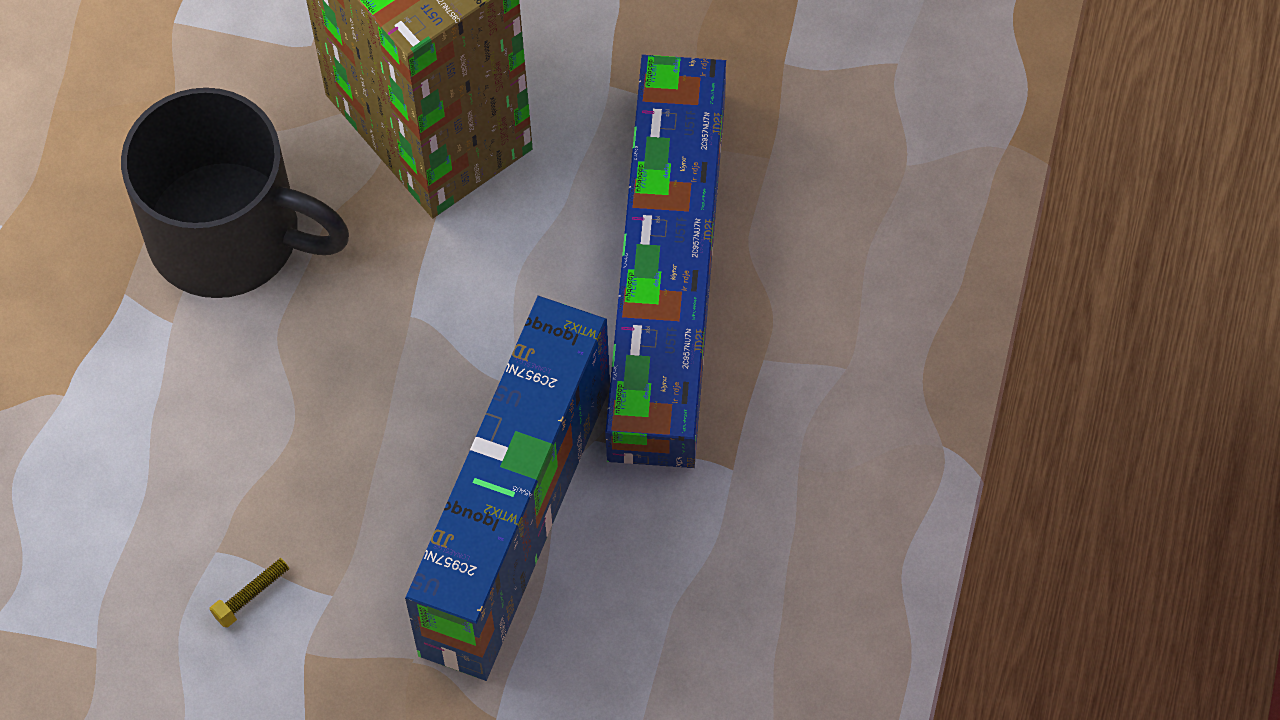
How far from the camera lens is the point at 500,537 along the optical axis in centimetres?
151.5

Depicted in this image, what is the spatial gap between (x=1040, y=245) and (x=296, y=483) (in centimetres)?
88.6

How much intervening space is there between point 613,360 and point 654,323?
0.095ft

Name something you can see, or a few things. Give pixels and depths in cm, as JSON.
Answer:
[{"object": "box", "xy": [666, 263], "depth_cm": 162.6}]

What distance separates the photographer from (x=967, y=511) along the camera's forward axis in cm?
160.8

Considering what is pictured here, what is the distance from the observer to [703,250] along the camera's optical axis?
1629 millimetres

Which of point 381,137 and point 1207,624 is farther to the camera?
point 1207,624

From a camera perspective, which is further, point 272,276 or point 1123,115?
point 1123,115

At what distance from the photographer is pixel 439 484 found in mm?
1618

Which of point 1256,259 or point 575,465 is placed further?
point 1256,259

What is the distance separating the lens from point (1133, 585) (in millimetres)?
2243

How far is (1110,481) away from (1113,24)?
378 millimetres

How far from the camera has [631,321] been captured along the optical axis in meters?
1.612

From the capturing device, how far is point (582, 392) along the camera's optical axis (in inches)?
61.65

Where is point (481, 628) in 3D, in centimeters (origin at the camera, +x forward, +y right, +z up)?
(151.4, -7.5, -12.7)

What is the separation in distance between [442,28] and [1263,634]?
0.941 metres

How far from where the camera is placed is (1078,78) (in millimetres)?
2414

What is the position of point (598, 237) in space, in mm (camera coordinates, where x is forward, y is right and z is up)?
(1676, -22, 64)
